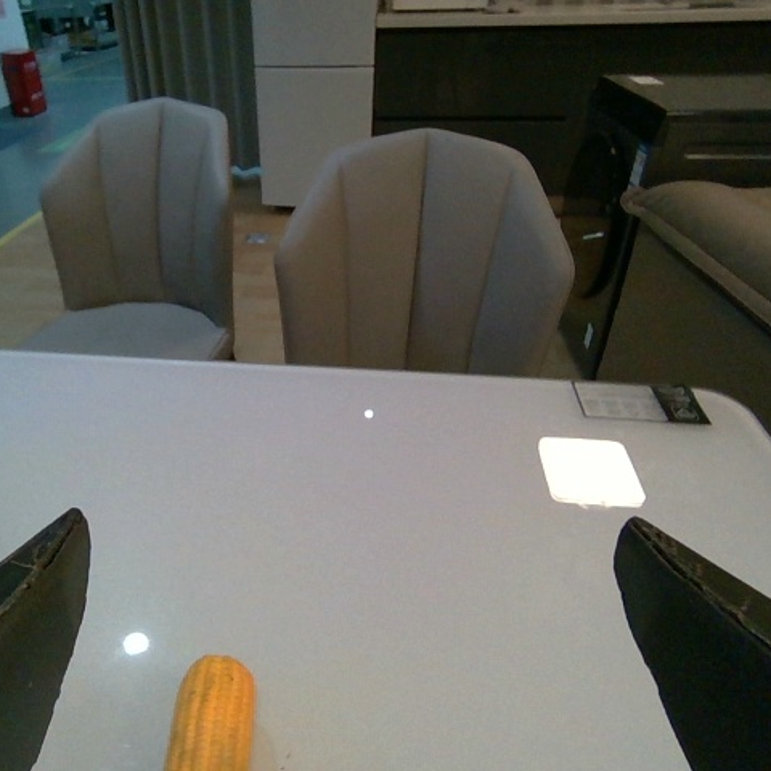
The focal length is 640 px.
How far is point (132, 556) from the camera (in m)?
0.557
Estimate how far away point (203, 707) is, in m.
0.371
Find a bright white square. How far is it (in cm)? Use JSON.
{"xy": [590, 473], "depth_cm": 64.9}
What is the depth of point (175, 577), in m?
0.536
